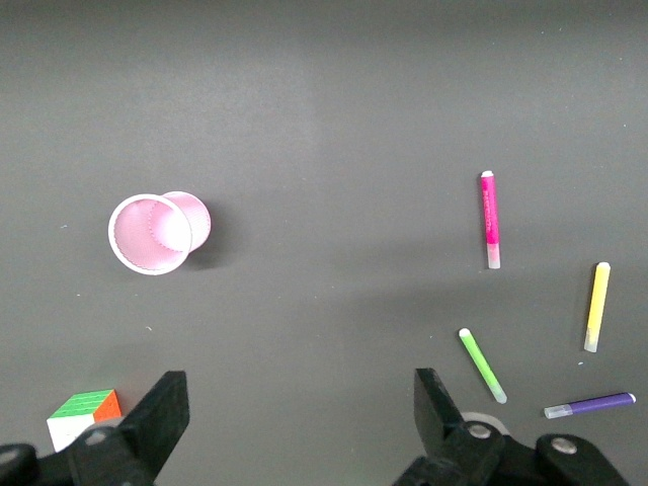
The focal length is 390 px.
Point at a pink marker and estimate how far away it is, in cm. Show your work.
Pixel: (489, 192)
Edge pixels: (487, 171), (495, 268)
Size in pixels = √((495 − 487)² + (268 − 171)²) = 97 px
Real size ≈ 13.4 cm
Distance from the camera = focal length × real size / size in pixels = 390 × 13.4 / 97 = 53.9 cm
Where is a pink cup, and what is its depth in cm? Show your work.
Pixel: (154, 230)
Edge pixels: (109, 238), (209, 229)
Size in pixels = √((209 − 109)² + (238 − 229)²) = 100 px
Real size ≈ 11.9 cm
Distance from the camera = focal length × real size / size in pixels = 390 × 11.9 / 100 = 46.4 cm
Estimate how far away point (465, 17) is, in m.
0.479
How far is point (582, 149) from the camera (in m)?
0.516
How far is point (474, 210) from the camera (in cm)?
53.0
